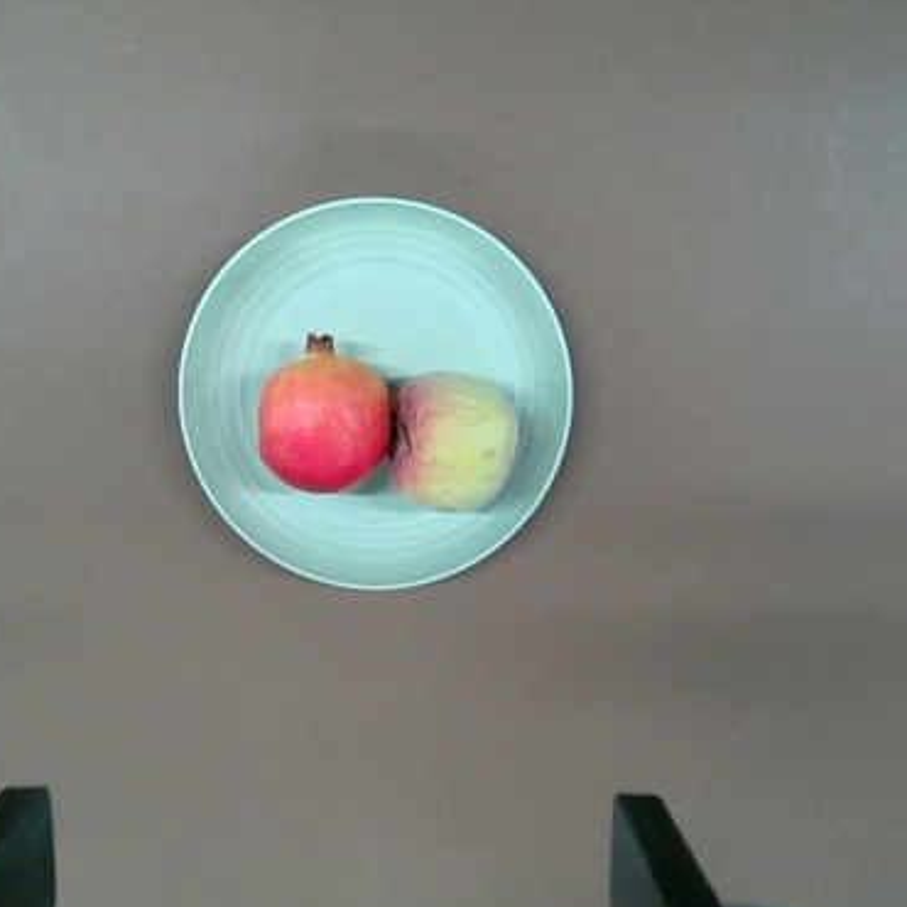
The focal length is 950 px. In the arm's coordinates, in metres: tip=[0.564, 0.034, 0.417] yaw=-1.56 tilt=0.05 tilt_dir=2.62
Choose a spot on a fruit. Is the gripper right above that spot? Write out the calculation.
Fruit: at (324, 415)
Spot straight below the gripper: (393, 472)
Error right in the image ≈ -0.036 m
Error up in the image ≈ 0.034 m
Image right, in the arm's axes = (cos(yaw), sin(yaw)) = (cos(-1.56), sin(-1.56)) = (0.011, -1.000)
Image up, in the arm's axes = (-sin(yaw), cos(yaw)) = (1.000, 0.011)
Move = error right * image right + error up * image up = -0.036 * (0.011, -1.000) + 0.034 * (1.000, 0.011) = (0.034, 0.036) m
Goal = tip + move = (0.564, 0.034) + (0.034, 0.036) = (0.598, 0.070) m
Distance to move = sqrt(0.034^2 + 0.036^2) = 0.050 m
Lined up (within 0.02 m)? 0.050 >= 0.02, so no
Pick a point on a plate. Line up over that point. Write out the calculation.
Plate: at (415, 292)
Spot straight below the gripper: (393, 472)
Error right in the image ≈ 0.013 m
Error up in the image ≈ 0.100 m
Image right, in the arm's axes = (cos(yaw), sin(yaw)) = (cos(-1.56), sin(-1.56)) = (0.011, -1.000)
Image up, in the arm's axes = (-sin(yaw), cos(yaw)) = (1.000, 0.011)
Move = error right * image right + error up * image up = 0.013 * (0.011, -1.000) + 0.100 * (1.000, 0.011) = (0.100, -0.012) m
Goal = tip + move = (0.564, 0.034) + (0.100, -0.012) = (0.664, 0.022) m
Distance to move = sqrt(0.100^2 + (-0.012)^2) = 0.101 m
Lined up already (within 0.02 m)? 0.101 >= 0.02, so no
